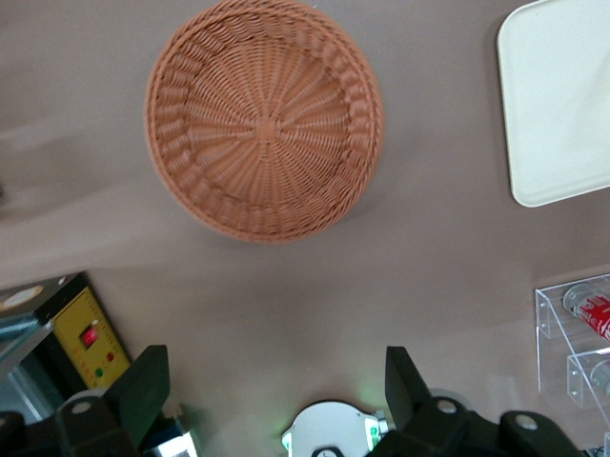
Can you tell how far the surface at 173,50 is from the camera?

41.5 centimeters or so.

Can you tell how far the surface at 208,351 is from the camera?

64.7 centimeters or so.

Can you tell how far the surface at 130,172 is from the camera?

52.5 centimeters or so.

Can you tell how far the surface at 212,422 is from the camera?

71.2 centimeters or so.

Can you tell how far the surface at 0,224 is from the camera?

55.4 centimeters or so.

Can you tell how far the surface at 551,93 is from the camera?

48.7 centimeters or so.

